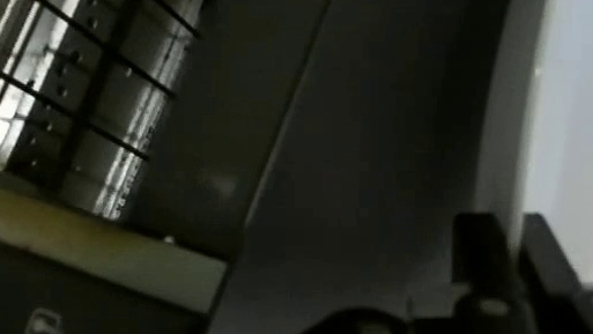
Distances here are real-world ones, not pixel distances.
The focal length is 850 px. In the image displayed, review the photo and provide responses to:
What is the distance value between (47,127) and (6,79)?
30 millimetres

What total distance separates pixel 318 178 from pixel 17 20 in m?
0.13

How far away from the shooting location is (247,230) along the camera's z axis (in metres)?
0.14

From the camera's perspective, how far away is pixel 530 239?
0.486ft

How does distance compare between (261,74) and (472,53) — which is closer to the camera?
(261,74)

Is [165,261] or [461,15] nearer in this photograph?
[165,261]

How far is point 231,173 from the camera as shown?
144 mm

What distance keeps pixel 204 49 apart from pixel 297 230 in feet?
0.12

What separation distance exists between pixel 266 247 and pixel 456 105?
79mm

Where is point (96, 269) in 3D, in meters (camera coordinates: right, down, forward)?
(-0.033, 0.017, 0.144)

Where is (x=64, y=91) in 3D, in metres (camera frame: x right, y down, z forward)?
(-0.071, -0.023, 0.267)

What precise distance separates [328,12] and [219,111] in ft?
0.09

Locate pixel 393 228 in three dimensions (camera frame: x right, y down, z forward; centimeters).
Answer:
(2.1, 1.3, 18.5)

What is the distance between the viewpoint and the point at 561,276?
135 millimetres

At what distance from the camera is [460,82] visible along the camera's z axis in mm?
202

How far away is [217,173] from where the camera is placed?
0.14 m

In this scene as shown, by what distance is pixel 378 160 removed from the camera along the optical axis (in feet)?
0.56

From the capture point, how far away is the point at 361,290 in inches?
7.00

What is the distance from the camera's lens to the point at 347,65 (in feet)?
0.50
